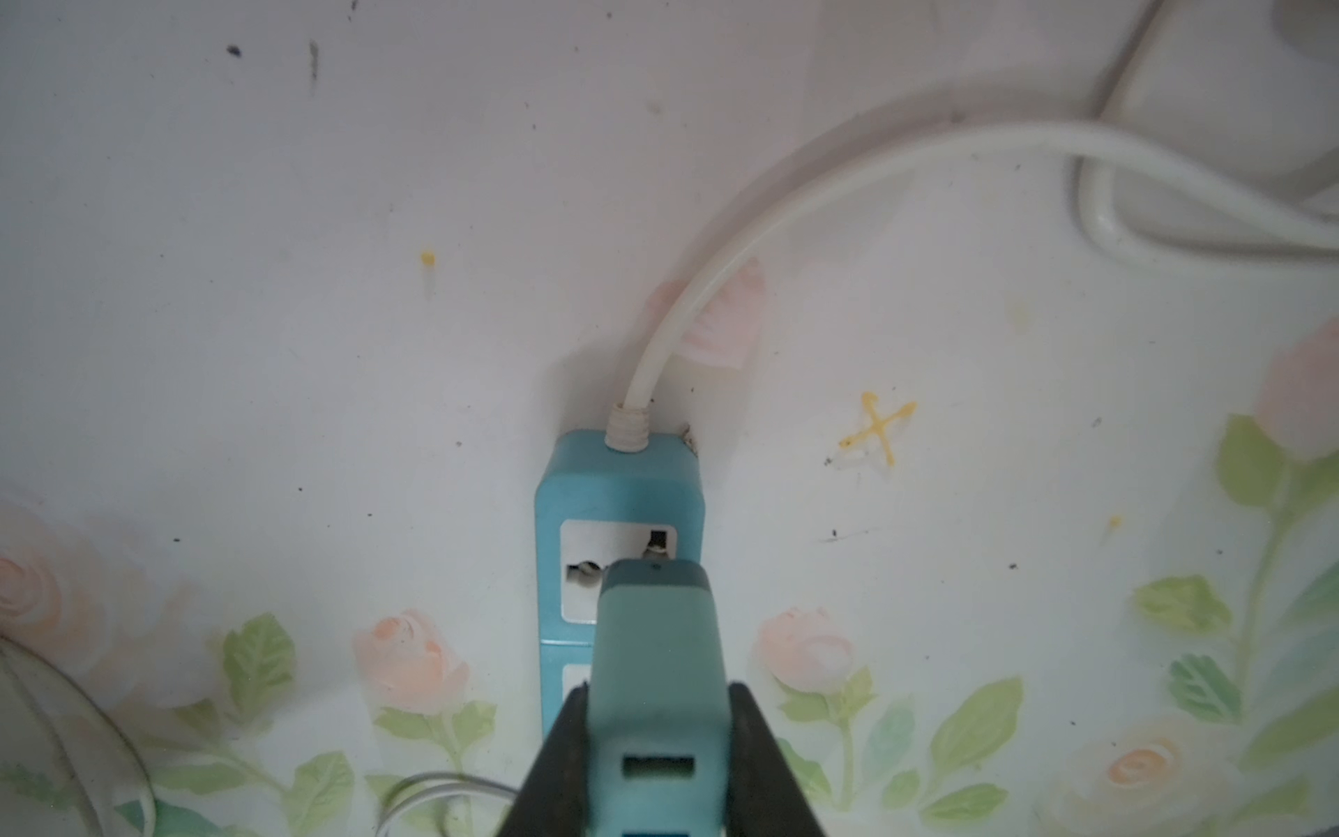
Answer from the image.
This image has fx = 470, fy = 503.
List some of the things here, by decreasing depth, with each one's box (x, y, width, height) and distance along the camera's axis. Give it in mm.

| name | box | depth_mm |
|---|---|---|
| thin white cable | [375, 771, 142, 66] | 216 |
| thin white cable | [1077, 0, 262, 276] | 134 |
| blue power strip | [535, 430, 170, 304] | 132 |
| white power cord | [606, 0, 733, 453] | 127 |
| thin white cable | [622, 120, 717, 289] | 127 |

